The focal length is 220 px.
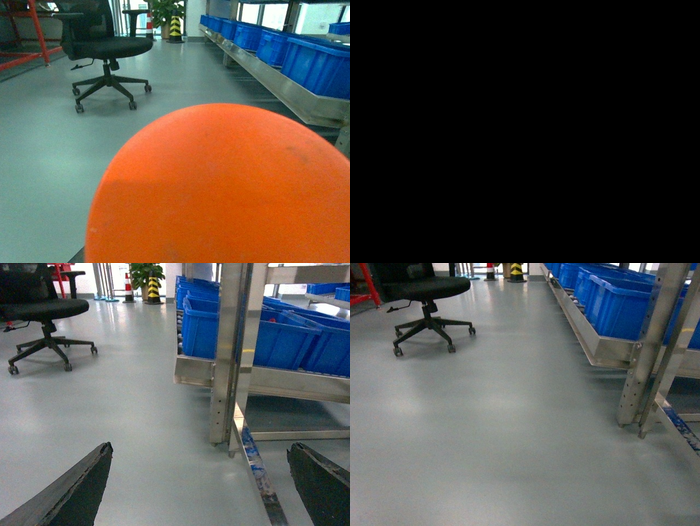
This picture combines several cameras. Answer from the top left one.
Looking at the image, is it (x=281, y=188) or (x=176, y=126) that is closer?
(x=281, y=188)

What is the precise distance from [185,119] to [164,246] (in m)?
0.048

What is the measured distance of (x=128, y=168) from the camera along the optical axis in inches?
3.06

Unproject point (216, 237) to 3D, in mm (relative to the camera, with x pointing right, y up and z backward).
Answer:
(11, -28, -61)

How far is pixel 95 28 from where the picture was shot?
1.641 m

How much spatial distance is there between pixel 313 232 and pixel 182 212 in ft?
0.123

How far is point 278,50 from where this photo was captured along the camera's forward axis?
117.1 cm

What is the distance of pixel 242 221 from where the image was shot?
6.3 cm

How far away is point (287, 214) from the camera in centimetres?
6.4

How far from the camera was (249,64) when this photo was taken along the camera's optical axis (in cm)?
141.1

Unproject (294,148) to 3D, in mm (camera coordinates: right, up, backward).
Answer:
(41, -4, -78)

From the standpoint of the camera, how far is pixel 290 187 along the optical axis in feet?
0.224

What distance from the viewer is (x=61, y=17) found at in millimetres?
1267

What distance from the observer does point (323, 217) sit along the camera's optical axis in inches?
2.50

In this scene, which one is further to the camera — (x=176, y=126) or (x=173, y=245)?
(x=176, y=126)

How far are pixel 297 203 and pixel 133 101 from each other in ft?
5.161

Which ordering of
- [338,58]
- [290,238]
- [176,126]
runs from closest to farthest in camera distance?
1. [290,238]
2. [176,126]
3. [338,58]

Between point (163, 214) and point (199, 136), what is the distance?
1.24 inches

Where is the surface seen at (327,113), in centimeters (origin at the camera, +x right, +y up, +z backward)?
(54.9, 8.3, -80.2)

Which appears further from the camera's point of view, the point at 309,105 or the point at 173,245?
the point at 309,105

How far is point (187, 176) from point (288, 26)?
2830 millimetres

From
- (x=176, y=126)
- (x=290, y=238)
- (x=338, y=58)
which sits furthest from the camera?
(x=338, y=58)
